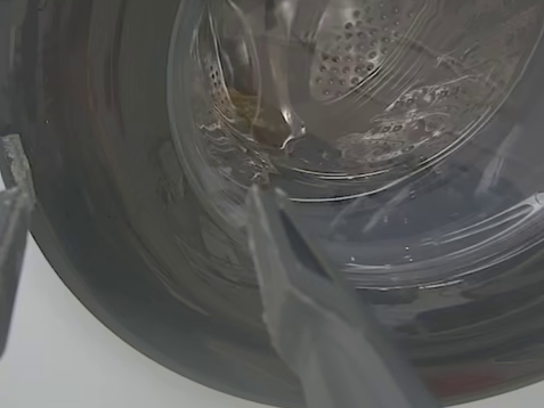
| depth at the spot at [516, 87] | 17.6 inches |
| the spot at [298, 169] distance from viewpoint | 17.2 inches |
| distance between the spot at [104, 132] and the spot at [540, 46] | 12.2 inches |
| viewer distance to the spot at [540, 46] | 16.7 inches |
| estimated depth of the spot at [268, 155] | 16.5 inches |
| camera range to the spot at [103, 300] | 13.9 inches |
